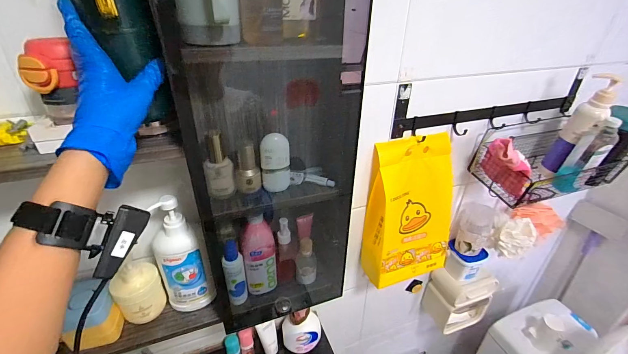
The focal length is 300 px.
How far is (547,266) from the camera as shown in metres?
1.245

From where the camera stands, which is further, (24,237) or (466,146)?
(466,146)

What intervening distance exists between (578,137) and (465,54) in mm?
459

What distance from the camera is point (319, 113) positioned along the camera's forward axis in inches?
20.02

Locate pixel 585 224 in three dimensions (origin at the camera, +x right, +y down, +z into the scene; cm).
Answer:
(102.2, 17.9, 112.7)

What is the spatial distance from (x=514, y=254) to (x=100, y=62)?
1021mm

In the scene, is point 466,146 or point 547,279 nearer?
point 466,146

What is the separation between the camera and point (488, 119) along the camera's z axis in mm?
736

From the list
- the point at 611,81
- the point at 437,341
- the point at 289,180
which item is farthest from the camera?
the point at 437,341

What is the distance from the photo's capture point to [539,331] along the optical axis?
0.972 metres

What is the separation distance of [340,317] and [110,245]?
1137mm

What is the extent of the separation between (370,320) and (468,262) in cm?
54.0

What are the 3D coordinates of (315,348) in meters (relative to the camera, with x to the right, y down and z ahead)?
(0.004, 0.458, 0.802)

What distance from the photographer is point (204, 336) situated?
781 mm

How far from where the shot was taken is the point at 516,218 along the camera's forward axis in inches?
35.64

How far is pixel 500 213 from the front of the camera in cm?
86.7

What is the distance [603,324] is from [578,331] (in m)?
0.240

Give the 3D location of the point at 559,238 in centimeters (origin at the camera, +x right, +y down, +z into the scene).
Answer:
(95.5, 23.8, 116.8)

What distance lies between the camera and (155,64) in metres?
0.337

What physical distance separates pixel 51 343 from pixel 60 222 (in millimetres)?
97

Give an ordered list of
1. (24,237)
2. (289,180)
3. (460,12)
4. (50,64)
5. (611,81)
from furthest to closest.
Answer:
(460,12), (611,81), (289,180), (50,64), (24,237)

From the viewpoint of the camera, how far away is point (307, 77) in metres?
0.486

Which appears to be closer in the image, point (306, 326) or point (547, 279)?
point (306, 326)
